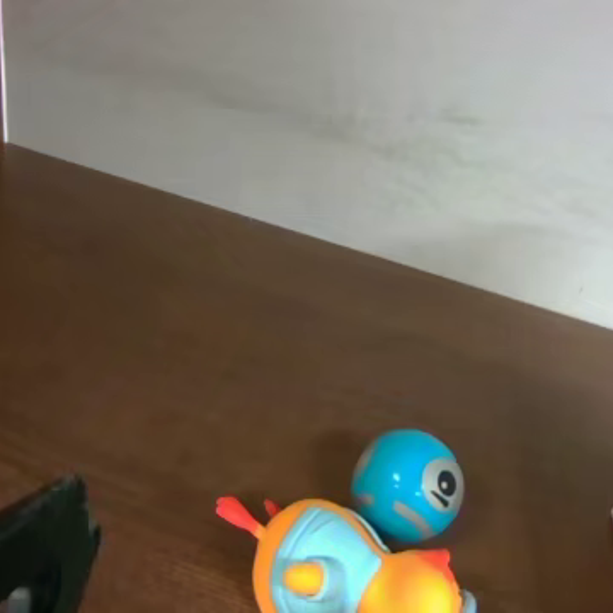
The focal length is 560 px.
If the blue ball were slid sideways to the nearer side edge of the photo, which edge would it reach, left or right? right
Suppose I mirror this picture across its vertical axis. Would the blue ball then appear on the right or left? left
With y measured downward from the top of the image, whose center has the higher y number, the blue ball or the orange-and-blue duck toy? the orange-and-blue duck toy
